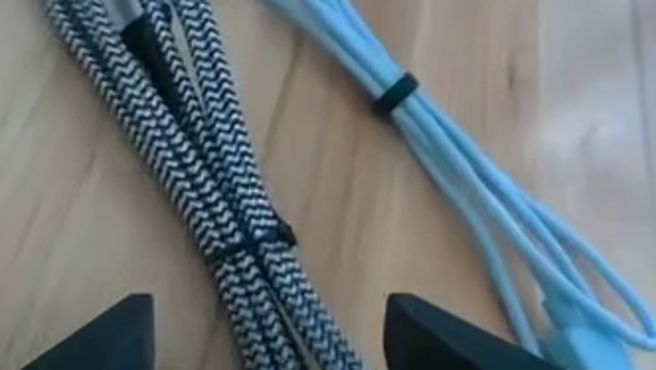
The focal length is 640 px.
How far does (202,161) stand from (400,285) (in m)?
0.053

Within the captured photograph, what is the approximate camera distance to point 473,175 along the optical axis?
164 mm

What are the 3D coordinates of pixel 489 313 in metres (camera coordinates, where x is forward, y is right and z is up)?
(0.155, 0.036, -0.030)

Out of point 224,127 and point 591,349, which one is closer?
point 224,127

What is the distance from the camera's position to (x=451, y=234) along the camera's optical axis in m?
0.160

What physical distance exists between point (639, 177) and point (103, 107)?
0.166m

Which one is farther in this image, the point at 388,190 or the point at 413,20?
the point at 413,20

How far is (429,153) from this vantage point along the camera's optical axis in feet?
0.535

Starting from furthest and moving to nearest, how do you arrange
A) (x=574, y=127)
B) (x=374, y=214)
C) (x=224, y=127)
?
(x=574, y=127) → (x=374, y=214) → (x=224, y=127)

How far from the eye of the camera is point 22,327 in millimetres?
98

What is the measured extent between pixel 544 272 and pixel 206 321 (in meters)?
0.084

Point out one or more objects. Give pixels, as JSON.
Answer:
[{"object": "braided cable", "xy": [170, 111]}]

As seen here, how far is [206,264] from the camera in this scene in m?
0.120

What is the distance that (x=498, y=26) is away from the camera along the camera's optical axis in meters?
0.214

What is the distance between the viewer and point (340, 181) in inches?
5.89

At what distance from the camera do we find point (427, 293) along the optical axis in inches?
5.82

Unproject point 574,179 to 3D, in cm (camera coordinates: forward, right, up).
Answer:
(19.7, 6.9, 0.1)

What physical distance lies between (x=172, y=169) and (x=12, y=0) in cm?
5.1
